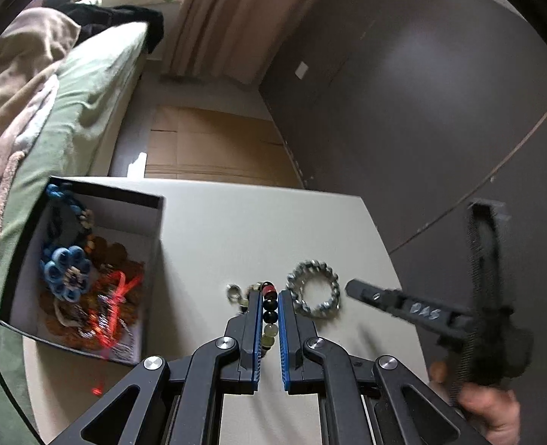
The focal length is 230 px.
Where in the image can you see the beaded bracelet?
(270, 309)

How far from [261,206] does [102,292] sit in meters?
0.188

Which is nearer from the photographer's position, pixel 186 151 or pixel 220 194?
pixel 220 194

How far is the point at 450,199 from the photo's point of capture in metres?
0.494

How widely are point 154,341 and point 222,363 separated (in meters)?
0.115

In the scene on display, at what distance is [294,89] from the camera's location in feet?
3.663

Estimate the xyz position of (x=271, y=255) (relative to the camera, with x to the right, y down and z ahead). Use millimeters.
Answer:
(-2, 33, 236)

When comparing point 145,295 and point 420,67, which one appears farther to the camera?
point 420,67

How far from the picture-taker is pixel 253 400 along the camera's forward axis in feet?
0.482

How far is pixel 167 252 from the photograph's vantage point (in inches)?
7.45

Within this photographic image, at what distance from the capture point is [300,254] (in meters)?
0.252

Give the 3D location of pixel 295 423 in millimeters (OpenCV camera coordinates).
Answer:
(21, 171, 145)

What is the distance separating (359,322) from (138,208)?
0.808 ft

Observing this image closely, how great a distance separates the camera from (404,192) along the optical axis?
2.056 ft

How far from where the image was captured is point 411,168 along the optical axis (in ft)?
1.971

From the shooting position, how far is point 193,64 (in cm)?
111.8

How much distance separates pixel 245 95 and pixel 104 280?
4.922 ft
